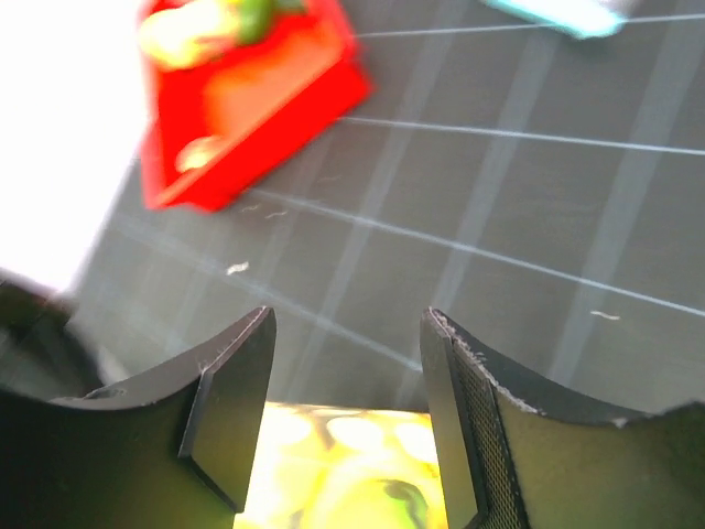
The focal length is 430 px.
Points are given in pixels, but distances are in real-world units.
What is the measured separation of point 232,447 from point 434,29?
0.479m

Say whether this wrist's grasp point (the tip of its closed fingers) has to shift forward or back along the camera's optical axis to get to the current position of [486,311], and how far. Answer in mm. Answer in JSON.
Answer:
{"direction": "forward", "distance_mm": 196}

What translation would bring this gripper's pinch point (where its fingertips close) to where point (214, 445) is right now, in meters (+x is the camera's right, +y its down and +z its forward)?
(-0.026, 0.019, -0.063)

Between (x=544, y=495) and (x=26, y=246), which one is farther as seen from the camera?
(x=26, y=246)

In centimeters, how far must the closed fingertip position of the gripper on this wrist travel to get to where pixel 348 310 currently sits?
27.3

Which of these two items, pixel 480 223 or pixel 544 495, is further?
pixel 480 223

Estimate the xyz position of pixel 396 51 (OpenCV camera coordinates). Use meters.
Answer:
(0.047, -0.239, 0.483)

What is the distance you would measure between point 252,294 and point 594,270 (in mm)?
350

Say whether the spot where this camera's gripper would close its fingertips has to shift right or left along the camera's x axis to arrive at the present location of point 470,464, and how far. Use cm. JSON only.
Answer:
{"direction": "right", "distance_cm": 2.7}

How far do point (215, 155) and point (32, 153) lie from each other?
0.409 metres

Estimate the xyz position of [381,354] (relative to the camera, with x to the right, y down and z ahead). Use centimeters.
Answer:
(2.5, 8.1, 38.7)

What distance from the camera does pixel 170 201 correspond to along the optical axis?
20.07 inches

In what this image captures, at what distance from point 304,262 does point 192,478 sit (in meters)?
0.396

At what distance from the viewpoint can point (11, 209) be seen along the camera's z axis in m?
0.679

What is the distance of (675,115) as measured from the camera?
30.8cm

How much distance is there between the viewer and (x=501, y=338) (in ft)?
1.093

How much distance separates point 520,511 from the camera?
6.8cm

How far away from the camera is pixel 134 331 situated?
0.618 metres

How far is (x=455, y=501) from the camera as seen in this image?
0.100 meters

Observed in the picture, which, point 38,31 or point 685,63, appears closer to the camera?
point 685,63

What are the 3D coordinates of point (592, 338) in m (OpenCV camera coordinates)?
(0.166, 0.052, 0.299)

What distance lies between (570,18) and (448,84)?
11.5 cm

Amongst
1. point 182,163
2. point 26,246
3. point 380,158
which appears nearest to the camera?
point 380,158

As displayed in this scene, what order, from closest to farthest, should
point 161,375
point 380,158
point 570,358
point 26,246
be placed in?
1. point 161,375
2. point 570,358
3. point 380,158
4. point 26,246

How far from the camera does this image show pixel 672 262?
0.284 m

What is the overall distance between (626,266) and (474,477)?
10.76 inches

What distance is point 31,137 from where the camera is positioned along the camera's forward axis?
0.668 metres
